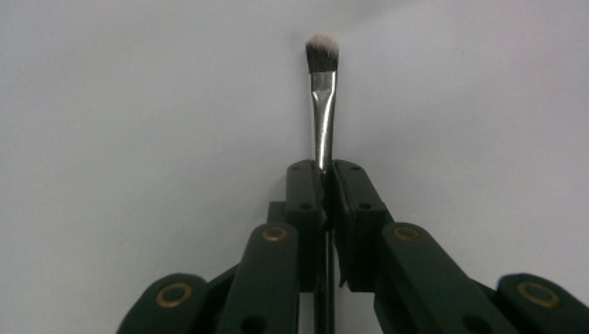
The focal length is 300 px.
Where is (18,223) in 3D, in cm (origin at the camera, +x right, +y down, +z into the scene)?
(-9.4, 1.9, 10.2)

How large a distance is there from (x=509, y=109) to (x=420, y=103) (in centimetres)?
4.0

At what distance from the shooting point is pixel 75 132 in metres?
0.104

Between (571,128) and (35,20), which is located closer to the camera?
(35,20)

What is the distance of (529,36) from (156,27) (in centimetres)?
15.0

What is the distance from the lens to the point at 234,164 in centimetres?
11.1

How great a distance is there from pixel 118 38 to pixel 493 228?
162 mm

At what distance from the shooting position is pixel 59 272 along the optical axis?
103mm

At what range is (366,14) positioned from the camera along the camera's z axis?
0.117 metres

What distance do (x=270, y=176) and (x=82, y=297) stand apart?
78mm

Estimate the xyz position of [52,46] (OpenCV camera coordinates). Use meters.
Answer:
(-0.084, -0.042, 0.104)

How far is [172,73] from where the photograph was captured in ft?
0.355

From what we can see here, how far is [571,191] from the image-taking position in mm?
127

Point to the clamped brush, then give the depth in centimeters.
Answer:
(320, 98), 10.5 centimeters

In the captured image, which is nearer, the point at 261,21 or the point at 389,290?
the point at 389,290

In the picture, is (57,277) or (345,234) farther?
(57,277)

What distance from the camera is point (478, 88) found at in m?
0.122

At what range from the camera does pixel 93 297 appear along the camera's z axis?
0.343 feet
